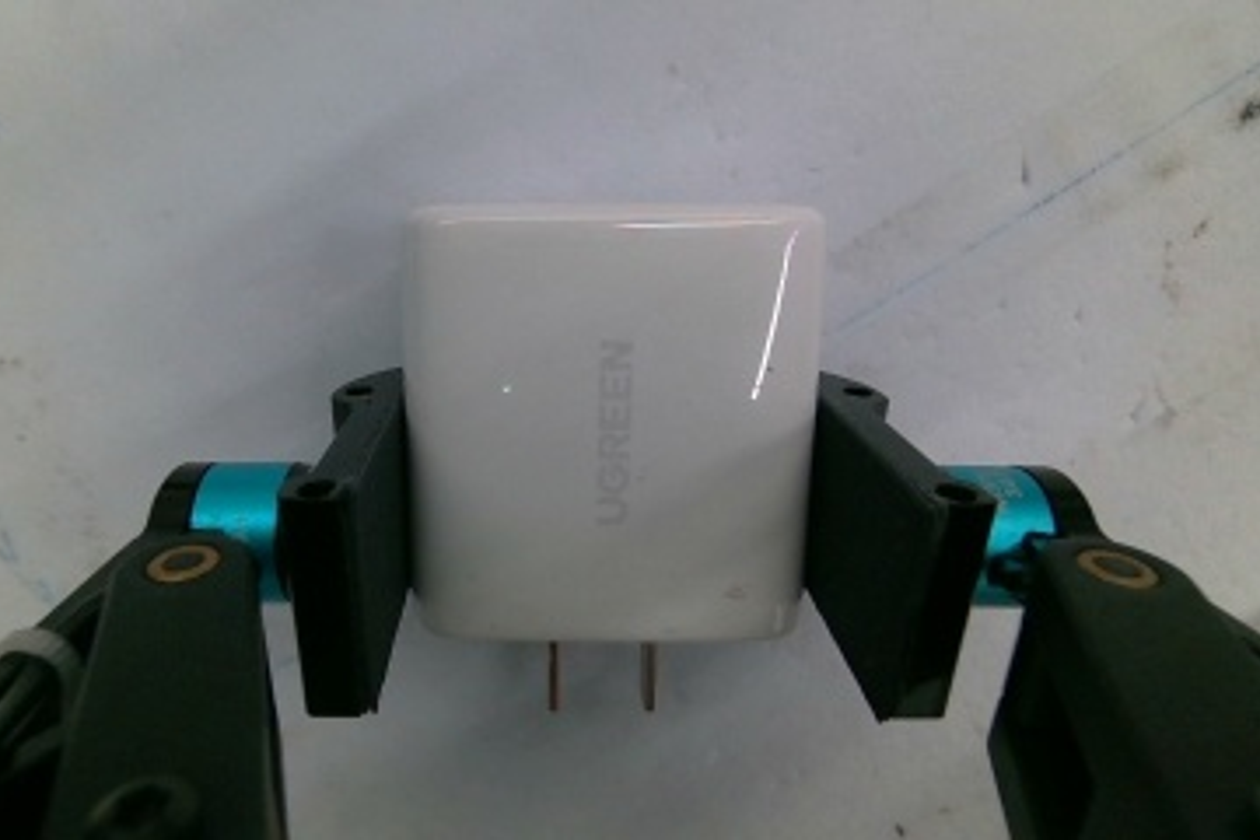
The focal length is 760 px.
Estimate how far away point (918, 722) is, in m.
0.116
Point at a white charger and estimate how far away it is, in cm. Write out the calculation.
Pixel: (610, 323)
Edge pixels: (612, 208), (612, 638)
Apparent size = 638 - 208 = 430 px
Real size ≈ 4.3 cm
Depth = focal length × real size / apparent size = 760 × 4.3 / 430 = 7.6 cm
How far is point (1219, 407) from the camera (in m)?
0.107
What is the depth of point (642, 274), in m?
0.071
